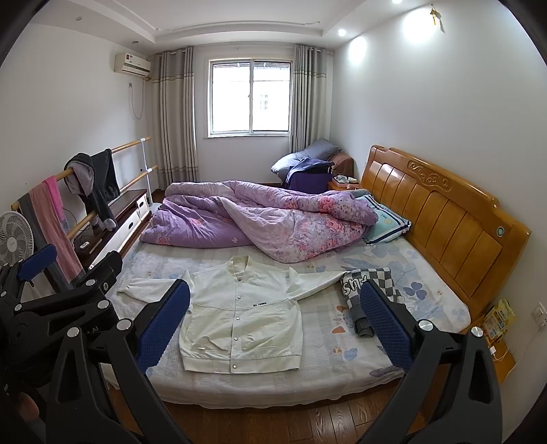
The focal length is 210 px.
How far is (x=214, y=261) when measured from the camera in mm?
1132

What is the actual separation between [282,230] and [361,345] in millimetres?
781

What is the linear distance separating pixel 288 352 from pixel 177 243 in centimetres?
91.6

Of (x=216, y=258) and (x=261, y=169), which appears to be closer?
(x=216, y=258)

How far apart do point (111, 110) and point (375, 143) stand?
10.251 feet

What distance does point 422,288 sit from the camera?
907mm

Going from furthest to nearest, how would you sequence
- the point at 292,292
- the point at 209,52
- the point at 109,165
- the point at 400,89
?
the point at 209,52, the point at 109,165, the point at 400,89, the point at 292,292

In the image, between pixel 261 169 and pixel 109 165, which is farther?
pixel 261 169

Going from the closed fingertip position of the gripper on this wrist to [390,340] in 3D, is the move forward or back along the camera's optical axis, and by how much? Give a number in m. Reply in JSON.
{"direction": "back", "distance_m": 0.039}

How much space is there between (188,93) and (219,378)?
345.0 cm

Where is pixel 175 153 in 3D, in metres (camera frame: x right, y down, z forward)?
(-1.611, -1.120, 3.072)

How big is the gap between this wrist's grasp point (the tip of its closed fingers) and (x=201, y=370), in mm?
708

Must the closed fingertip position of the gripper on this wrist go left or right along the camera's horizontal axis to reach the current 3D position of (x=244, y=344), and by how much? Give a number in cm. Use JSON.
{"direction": "left", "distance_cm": 10.9}

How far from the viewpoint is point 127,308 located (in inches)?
29.65

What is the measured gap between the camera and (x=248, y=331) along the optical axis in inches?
29.66

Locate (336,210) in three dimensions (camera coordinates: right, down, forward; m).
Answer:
(0.396, -0.071, 1.269)

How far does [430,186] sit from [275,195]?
44.93 inches

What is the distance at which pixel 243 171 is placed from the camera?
3.402 metres

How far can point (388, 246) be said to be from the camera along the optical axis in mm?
1278

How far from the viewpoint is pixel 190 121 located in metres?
2.846

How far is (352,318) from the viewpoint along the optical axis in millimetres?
763

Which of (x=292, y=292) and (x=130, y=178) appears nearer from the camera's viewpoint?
(x=292, y=292)

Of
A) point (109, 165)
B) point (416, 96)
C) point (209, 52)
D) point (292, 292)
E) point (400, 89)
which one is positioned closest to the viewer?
point (292, 292)

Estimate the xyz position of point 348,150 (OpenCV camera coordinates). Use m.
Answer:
(1.024, -0.963, 2.607)

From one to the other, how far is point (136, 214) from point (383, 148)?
2.781m

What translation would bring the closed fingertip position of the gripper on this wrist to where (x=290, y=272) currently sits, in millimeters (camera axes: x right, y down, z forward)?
(88, 229, 947)

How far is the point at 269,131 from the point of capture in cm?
328.5
